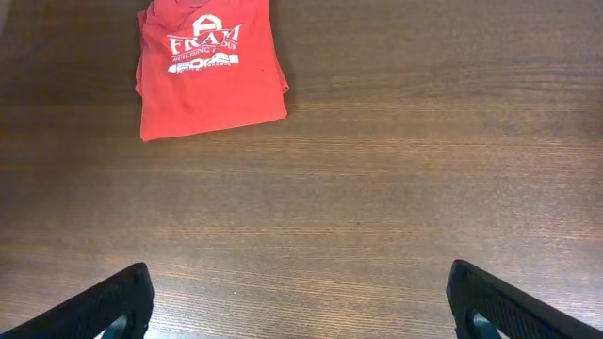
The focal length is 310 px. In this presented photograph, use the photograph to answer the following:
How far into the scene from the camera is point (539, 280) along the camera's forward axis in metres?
0.32

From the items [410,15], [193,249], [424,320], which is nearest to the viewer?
[424,320]

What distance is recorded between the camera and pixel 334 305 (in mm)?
331

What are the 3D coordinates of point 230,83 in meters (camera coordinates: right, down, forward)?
(-0.090, -0.108, 0.380)

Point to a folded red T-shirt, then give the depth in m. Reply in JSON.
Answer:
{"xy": [209, 70], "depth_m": 0.381}

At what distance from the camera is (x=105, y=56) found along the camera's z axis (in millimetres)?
456

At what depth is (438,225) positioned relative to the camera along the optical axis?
1.117 feet

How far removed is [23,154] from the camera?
428 mm

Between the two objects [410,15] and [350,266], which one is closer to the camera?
[350,266]

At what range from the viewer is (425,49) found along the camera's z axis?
0.40 meters

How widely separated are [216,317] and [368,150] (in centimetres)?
26.2

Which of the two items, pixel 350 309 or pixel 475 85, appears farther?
pixel 475 85

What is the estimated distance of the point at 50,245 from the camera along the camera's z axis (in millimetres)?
387

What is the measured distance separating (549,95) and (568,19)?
0.11 metres

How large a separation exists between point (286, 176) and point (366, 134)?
110 millimetres

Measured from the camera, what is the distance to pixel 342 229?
351mm

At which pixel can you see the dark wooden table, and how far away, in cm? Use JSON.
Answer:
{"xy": [396, 169], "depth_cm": 36.2}

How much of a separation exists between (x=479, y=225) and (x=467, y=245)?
1.01 inches

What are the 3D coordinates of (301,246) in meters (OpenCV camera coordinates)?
(-0.001, 0.087, 0.351)
